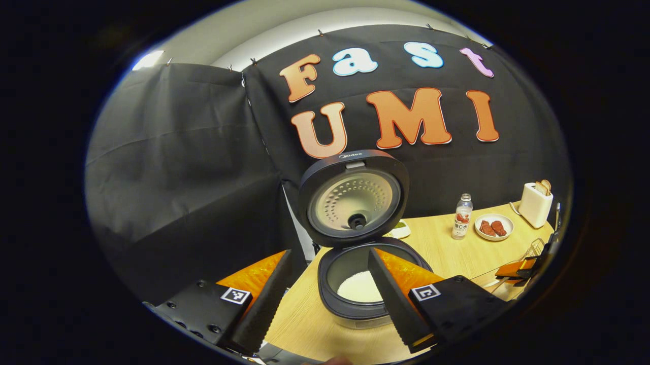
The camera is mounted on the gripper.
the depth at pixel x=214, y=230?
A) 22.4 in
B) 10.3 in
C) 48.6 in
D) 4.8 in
A
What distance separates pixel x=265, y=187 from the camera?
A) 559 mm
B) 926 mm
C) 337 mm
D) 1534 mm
B
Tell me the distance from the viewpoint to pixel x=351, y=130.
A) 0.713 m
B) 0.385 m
A
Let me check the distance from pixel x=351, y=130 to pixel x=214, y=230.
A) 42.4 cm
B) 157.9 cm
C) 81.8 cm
C
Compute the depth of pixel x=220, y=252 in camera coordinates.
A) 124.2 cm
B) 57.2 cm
B
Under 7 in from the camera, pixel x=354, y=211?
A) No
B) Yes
A
